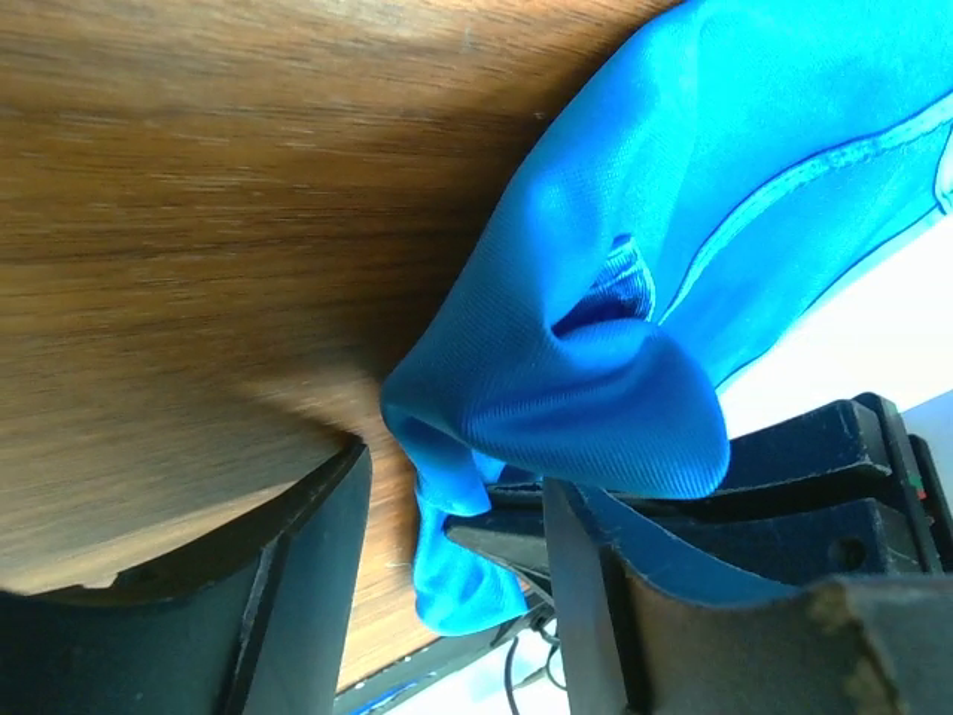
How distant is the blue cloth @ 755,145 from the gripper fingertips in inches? 4.2in.
